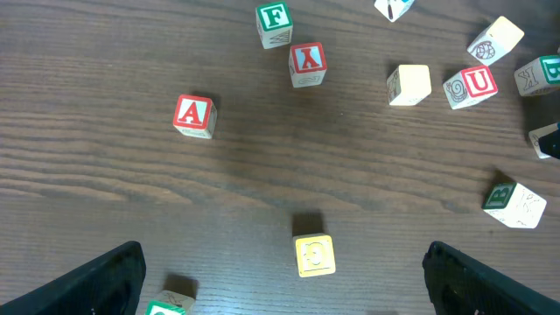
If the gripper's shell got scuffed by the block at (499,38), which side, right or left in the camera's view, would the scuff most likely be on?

right

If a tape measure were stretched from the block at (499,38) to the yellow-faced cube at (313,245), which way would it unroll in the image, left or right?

left

